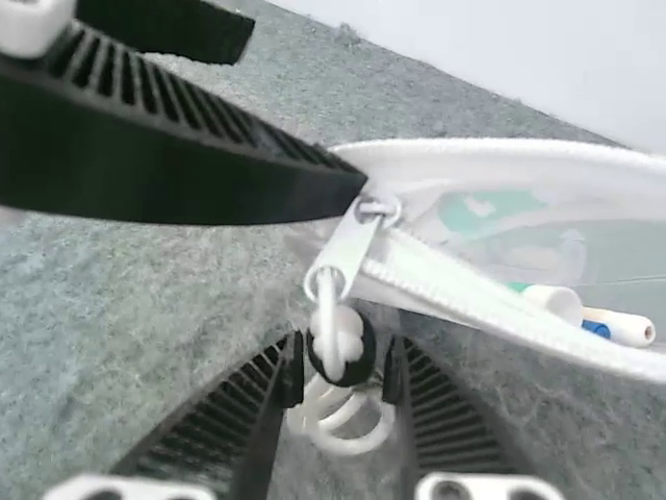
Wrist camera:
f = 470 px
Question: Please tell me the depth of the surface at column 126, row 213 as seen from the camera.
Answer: 81 mm.

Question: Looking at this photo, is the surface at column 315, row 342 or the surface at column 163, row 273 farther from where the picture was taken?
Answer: The surface at column 163, row 273.

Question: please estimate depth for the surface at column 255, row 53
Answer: 462 mm.

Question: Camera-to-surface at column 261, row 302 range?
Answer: 284 mm.

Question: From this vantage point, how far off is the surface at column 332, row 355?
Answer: 118 mm.

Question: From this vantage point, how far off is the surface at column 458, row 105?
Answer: 415 mm.

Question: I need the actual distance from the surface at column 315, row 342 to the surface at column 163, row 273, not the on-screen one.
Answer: 205 mm.

